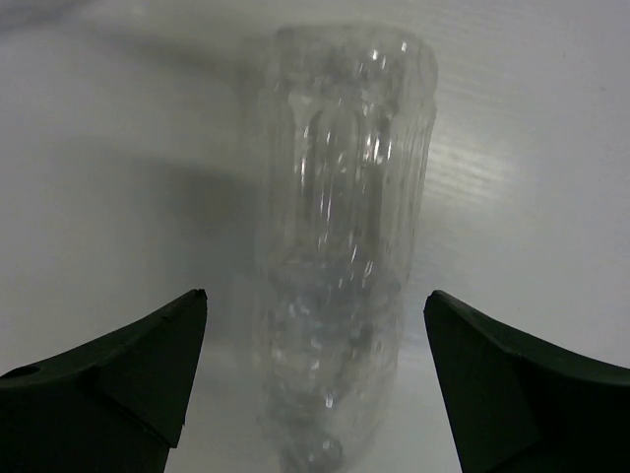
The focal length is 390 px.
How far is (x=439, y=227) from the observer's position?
0.186 metres

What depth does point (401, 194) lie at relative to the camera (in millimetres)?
181

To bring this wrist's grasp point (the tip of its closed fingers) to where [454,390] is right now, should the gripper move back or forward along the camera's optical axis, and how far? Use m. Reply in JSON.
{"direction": "back", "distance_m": 0.032}

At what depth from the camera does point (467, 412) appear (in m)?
0.108

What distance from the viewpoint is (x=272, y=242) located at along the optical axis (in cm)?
18.9

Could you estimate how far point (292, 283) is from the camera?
0.637ft

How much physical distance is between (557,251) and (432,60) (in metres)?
0.110

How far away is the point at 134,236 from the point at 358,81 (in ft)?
0.426

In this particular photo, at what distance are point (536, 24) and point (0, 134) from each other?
0.243 meters

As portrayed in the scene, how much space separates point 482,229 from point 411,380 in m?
0.090

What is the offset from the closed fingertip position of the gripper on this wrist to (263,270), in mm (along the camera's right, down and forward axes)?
(-27, -7, 44)

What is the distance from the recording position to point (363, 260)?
19.0 cm

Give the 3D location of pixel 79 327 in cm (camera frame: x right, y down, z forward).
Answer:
(-13.0, 4.6, 20.5)

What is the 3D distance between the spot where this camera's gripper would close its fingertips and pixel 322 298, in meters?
0.048

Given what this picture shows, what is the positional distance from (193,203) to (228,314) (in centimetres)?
6.0

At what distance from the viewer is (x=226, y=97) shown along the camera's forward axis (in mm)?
171

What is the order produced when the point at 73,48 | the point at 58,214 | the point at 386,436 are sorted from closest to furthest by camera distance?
the point at 73,48, the point at 58,214, the point at 386,436

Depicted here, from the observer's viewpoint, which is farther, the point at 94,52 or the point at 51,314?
the point at 51,314

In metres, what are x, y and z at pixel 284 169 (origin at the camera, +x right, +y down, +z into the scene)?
(-0.017, -0.033, 0.179)

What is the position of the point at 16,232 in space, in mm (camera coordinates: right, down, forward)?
(-152, -5, 190)

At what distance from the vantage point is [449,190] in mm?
181

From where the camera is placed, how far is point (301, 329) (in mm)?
201

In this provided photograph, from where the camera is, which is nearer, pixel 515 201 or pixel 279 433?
pixel 515 201

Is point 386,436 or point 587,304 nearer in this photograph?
point 587,304

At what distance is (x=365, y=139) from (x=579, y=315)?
143 millimetres

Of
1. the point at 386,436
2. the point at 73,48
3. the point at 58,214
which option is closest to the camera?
the point at 73,48

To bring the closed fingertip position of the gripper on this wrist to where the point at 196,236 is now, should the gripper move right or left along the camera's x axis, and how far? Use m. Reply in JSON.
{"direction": "left", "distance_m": 0.059}
